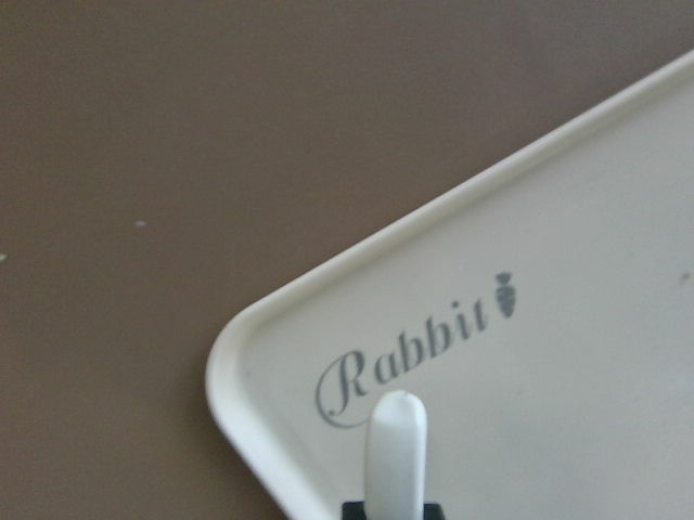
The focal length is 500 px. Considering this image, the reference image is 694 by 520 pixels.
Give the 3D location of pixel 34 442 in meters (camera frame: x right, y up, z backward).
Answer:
(-0.121, -0.071, -0.193)

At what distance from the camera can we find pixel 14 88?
16.7cm

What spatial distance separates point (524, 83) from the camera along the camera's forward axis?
16.8cm

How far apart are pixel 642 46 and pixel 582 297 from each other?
8.7cm

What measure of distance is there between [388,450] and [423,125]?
0.343 ft

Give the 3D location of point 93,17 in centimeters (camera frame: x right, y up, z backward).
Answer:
(-8.3, 7.9, -16.3)

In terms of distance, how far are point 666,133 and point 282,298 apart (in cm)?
14.3

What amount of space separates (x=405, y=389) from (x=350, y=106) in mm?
104

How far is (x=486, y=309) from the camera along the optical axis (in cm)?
18.1

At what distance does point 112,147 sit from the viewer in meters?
0.171

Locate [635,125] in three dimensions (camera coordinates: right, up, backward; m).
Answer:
(0.097, 0.045, -0.169)

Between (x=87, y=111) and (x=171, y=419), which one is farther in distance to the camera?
(x=171, y=419)

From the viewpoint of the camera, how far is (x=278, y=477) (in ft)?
0.610

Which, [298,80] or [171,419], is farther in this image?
[171,419]

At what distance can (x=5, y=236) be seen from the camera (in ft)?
0.581

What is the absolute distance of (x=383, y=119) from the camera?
170 mm

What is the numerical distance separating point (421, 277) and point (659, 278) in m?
0.086

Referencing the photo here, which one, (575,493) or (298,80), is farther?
(575,493)

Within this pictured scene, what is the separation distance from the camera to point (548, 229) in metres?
0.176

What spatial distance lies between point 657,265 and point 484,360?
70 millimetres

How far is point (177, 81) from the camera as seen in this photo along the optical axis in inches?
6.58
